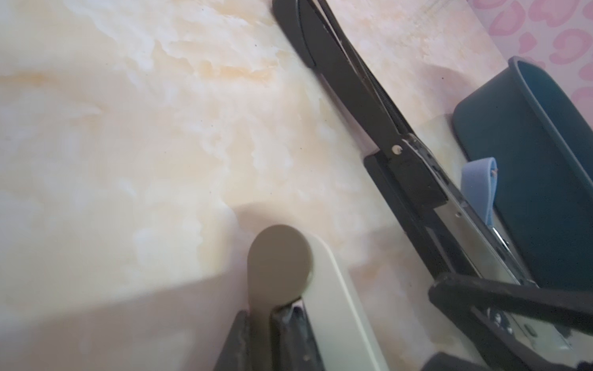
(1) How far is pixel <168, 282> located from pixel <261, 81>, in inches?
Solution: approx 4.8 in
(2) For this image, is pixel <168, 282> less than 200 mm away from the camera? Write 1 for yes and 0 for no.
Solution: 1
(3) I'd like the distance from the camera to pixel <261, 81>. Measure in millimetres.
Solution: Around 165 mm.
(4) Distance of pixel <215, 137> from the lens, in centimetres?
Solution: Roughly 13.1 cm.
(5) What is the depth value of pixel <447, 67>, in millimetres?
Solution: 380 mm, roughly.
